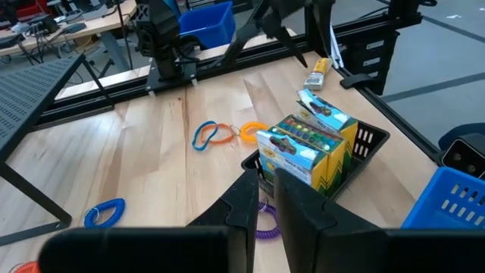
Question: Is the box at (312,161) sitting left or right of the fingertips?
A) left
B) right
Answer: B)

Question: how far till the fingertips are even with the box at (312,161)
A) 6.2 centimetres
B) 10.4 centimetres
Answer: B)

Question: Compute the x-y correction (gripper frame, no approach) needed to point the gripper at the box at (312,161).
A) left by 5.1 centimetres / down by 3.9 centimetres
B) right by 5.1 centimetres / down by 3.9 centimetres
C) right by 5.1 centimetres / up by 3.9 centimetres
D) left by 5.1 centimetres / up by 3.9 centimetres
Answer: B)

